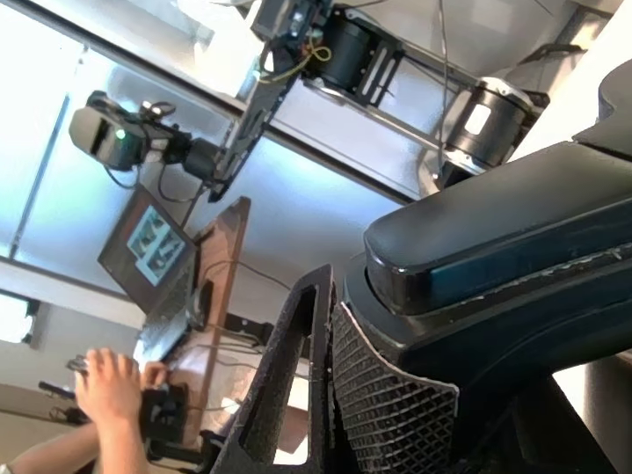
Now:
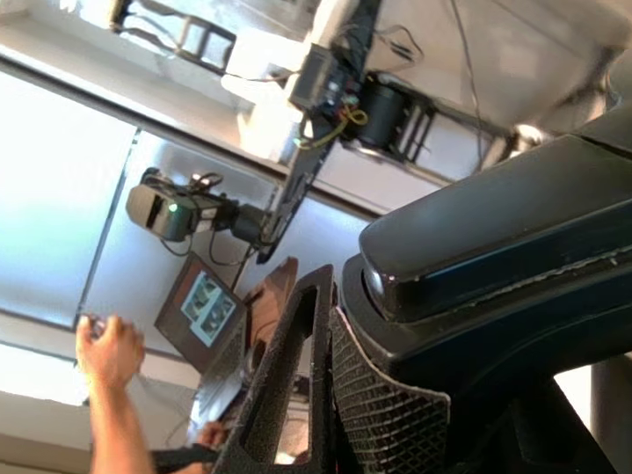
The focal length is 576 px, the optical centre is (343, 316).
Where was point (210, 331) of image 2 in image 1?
[157, 269]
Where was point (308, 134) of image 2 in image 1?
[268, 67]
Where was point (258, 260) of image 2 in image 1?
[210, 198]
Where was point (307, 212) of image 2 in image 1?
[263, 152]
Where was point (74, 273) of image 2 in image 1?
[12, 198]
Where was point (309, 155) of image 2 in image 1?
[269, 90]
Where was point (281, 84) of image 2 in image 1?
[242, 12]
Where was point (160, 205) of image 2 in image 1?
[106, 130]
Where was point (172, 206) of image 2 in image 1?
[120, 132]
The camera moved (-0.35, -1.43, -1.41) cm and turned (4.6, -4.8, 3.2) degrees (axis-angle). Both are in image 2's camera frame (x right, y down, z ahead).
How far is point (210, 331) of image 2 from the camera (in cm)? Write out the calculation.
Match in image 1: (157, 269)
Lens distortion: small
With the camera's turn undone = (157, 269) rotated by (-4.6, 4.8, -3.2) degrees = (208, 325)
Parallax in y = 325 − 331 = -6 px, too small to triangulate
Depth by eye ≈ 147.2 cm
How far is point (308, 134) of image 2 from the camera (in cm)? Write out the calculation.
Match in image 1: (268, 67)
Lens distortion: small
With the camera's turn undone = (268, 67) rotated by (-4.6, 4.8, -3.2) degrees = (306, 125)
Parallax in y = 125 − 134 = -9 px, too small to triangulate
Depth by eye ≈ 114.9 cm
